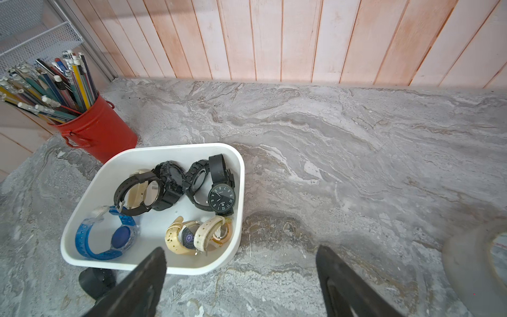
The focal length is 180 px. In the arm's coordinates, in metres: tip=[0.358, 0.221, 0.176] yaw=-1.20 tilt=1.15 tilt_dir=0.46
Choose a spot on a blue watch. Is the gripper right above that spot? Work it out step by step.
Blue watch: at (120, 236)
Spot straight below the gripper: (269, 288)
Gap right in the picture ≈ -0.217 m
Gap up in the picture ≈ 0.059 m
Picture right, in the arm's axes = (cos(yaw), sin(yaw)) = (cos(-1.20), sin(-1.20)) = (0.362, -0.932)
Picture up, in the arm's axes = (-sin(yaw), cos(yaw)) = (0.932, 0.362)
Move = gap right × picture right + gap up × picture up = -0.217 × (0.362, -0.932) + 0.059 × (0.932, 0.362) = (-0.024, 0.224) m
Goal = tip + move = (0.358, 0.221) + (-0.024, 0.224) = (0.334, 0.445) m
Distance to move = √((-0.024)² + 0.224²) = 0.225 m
Lined up (within 0.02 m)? 0.225 ≥ 0.02, so no
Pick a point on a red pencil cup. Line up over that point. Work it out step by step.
Red pencil cup: at (102, 137)
Spot straight below the gripper: (269, 288)
Gap right in the picture ≈ -0.301 m
Gap up in the picture ≈ 0.222 m
Picture right, in the arm's axes = (cos(yaw), sin(yaw)) = (cos(-1.20), sin(-1.20)) = (0.362, -0.932)
Picture up, in the arm's axes = (-sin(yaw), cos(yaw)) = (0.932, 0.362)
Move = gap right × picture right + gap up × picture up = -0.301 × (0.362, -0.932) + 0.222 × (0.932, 0.362) = (0.098, 0.361) m
Goal = tip + move = (0.358, 0.221) + (0.098, 0.361) = (0.456, 0.582) m
Distance to move = √(0.098² + 0.361²) = 0.374 m
Already lined up (within 0.02 m)? 0.374 ≥ 0.02, so no
